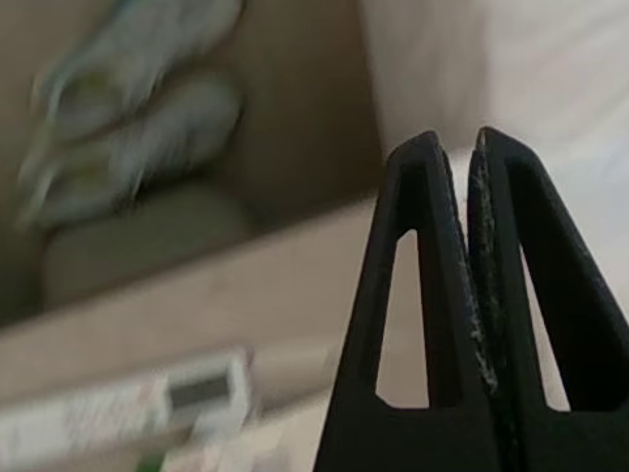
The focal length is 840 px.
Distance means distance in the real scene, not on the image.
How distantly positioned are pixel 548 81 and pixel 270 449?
391mm

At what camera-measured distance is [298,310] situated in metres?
0.73

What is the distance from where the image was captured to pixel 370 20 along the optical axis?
0.79m

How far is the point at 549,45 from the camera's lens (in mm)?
614

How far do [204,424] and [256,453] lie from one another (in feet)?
0.18

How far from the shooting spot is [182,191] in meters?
1.18

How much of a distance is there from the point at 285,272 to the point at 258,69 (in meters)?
0.53

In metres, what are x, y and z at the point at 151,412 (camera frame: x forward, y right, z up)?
(0.714, -0.131, -0.143)

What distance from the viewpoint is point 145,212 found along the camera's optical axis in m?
1.14

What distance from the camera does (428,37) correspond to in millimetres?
688

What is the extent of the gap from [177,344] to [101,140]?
0.49 metres

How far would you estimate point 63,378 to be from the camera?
69.1cm

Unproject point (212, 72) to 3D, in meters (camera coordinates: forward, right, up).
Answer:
(1.149, -0.135, 0.222)

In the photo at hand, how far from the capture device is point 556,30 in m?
0.61

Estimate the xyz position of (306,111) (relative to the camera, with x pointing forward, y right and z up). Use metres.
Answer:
(1.221, -0.010, 0.181)

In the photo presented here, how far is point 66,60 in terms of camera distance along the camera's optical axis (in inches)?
43.21

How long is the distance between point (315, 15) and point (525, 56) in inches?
22.93
